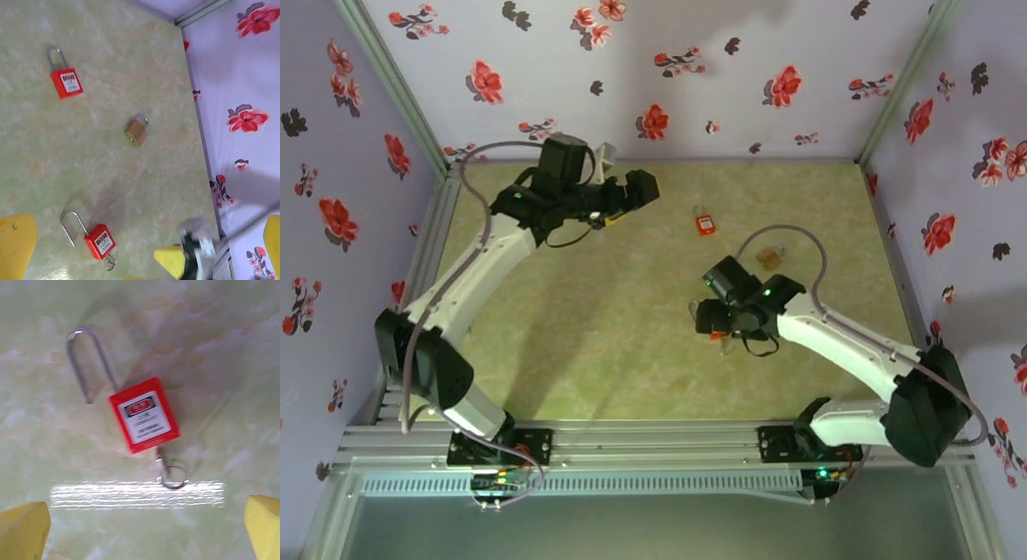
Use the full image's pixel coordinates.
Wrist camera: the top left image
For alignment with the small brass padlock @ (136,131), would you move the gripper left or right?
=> Left.
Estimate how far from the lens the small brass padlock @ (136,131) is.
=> Approximately 49.7 cm.
